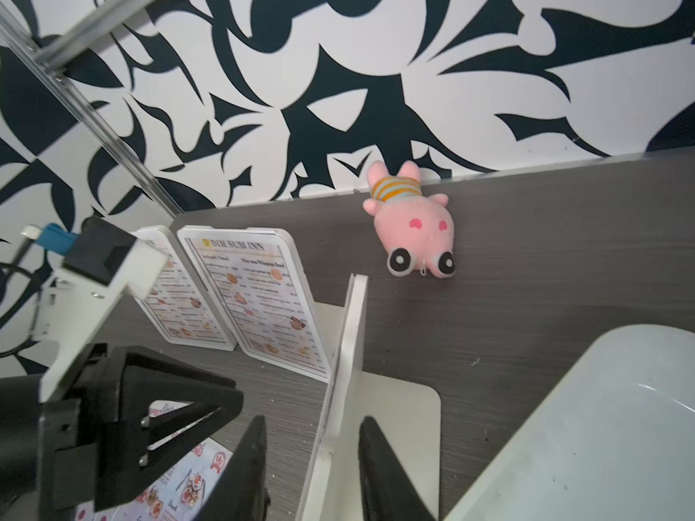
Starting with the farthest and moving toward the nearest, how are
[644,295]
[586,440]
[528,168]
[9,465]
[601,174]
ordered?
1. [528,168]
2. [601,174]
3. [644,295]
4. [586,440]
5. [9,465]

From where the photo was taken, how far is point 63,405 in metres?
0.126

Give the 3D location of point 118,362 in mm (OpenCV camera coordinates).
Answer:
(-143, 60, 169)

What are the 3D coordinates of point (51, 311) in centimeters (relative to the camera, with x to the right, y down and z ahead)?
(-16.9, 2.7, 15.1)

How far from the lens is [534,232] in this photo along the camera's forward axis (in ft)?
1.413

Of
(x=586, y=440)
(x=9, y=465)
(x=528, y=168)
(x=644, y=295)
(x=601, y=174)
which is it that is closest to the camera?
(x=9, y=465)

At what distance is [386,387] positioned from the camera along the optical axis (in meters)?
0.362

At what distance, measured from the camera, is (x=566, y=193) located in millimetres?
454

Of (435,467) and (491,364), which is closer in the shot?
(435,467)

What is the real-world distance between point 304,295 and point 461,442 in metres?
0.213

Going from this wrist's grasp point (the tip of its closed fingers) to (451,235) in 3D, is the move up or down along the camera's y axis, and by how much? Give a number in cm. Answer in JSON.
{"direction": "up", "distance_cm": 8.3}

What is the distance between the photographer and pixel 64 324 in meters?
0.152

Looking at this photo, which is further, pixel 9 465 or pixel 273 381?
pixel 273 381

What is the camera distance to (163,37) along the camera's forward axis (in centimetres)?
50.0

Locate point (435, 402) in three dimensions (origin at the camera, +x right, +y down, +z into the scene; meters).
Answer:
(0.096, 0.149, 0.336)

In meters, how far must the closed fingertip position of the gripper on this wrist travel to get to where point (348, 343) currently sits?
0.089

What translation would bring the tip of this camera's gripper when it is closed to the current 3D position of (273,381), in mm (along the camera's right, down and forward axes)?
(-101, 111, 315)

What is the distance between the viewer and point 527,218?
449 millimetres

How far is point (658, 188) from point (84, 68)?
3.333 ft

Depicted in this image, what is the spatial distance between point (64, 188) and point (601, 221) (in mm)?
1006

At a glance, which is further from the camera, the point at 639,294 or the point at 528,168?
the point at 528,168

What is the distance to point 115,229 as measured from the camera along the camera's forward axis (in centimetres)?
16.1

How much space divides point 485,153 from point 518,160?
0.177ft

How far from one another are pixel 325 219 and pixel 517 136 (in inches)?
13.92

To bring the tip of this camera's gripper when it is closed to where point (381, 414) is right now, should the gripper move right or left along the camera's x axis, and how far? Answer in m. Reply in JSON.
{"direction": "right", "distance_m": 0.046}

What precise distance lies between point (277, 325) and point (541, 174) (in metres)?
0.462

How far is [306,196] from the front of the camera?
0.703m
